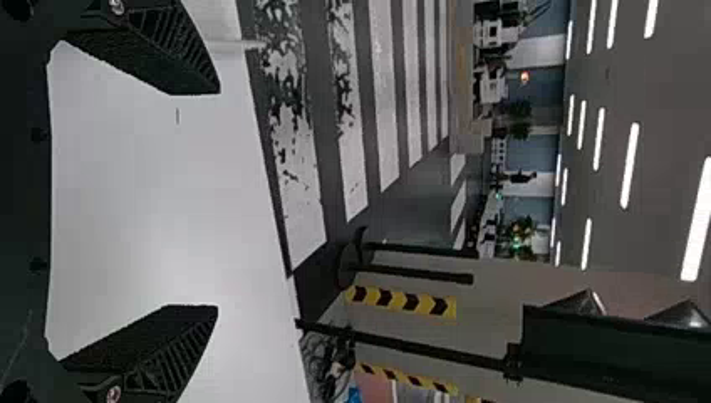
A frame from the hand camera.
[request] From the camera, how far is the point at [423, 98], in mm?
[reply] Around 4546 millimetres
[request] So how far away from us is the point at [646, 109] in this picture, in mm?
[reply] Around 4764 millimetres
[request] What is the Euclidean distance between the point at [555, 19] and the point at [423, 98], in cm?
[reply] Around 1076.1 centimetres
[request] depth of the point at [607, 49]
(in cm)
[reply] Around 687.8 centimetres
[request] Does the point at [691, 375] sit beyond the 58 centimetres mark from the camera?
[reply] Yes
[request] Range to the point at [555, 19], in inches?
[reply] Around 478.3 inches
